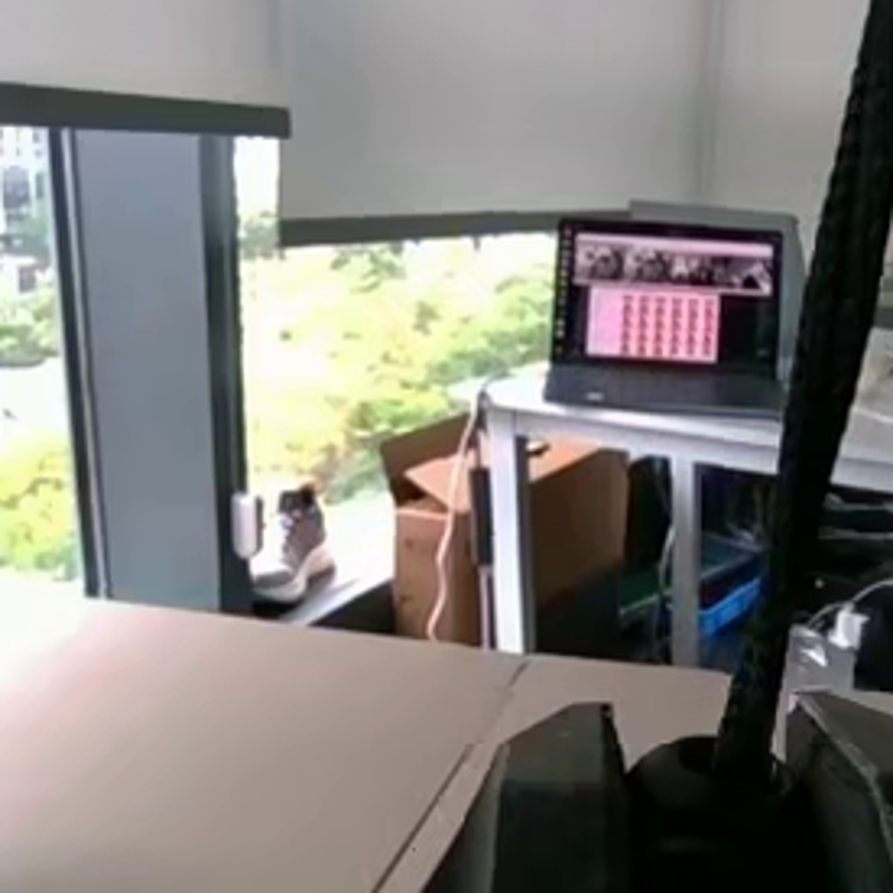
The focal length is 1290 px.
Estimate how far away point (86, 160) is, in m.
0.906
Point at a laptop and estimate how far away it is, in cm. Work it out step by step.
Location: (667, 306)
Opposite edges: (663, 406), (674, 225)
Apparent span = √((674 − 663)² + (406 − 225)²) = 181 px
Physical span ≈ 16.1 cm
Distance = focal length × physical span ÷ apparent span = 1290 × 16.1 ÷ 181 = 114.7 cm
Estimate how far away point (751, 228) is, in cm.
113.1
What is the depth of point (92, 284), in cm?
92.5
